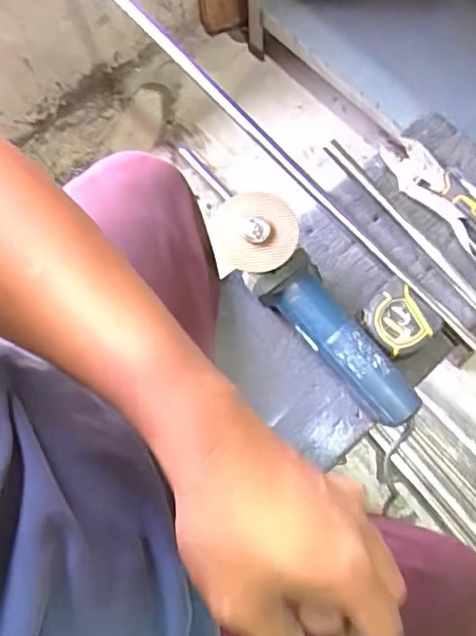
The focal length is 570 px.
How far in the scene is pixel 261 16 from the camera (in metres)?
1.064

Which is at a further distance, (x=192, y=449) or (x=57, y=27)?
(x=57, y=27)

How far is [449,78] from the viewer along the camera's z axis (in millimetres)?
1016

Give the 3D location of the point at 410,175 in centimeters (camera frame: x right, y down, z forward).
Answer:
(21.8, -17.7, 68.9)

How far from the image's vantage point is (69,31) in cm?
106.6

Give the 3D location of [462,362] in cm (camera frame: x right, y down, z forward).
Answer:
(42.8, 8.4, 104.0)

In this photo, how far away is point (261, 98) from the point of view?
1271 millimetres

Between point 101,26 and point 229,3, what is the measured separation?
0.266m

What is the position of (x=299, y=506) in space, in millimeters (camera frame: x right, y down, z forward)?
(31, 90, 271)

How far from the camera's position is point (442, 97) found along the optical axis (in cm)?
103.4

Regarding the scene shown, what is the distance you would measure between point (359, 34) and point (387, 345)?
757mm

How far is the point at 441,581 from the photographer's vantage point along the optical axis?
1.763 feet

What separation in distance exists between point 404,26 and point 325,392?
2.571 ft

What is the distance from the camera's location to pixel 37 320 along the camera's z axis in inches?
11.48

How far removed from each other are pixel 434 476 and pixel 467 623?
42.9 centimetres

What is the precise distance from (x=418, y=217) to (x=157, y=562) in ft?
1.739

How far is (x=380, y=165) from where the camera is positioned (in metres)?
0.705

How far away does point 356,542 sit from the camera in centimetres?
27.6

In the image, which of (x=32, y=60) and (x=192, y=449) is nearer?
(x=192, y=449)

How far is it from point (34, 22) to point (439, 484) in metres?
1.044
